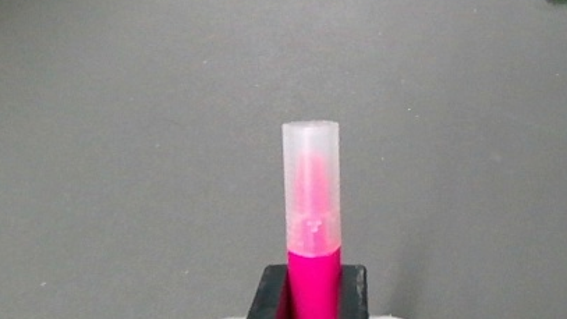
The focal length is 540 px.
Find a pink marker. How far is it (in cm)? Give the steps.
Position in the image: (308, 141)
Opposite edges: (290, 285), (339, 283)
Span in the image = sqrt((339 - 290)^2 + (285 - 283)^2) = 49 px
True span: about 1.4 cm
Depth = focal length * true span / span in the image = 540 * 1.4 / 49 = 15.4 cm
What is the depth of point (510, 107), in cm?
41.9
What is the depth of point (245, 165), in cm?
35.7
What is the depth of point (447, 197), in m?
0.362
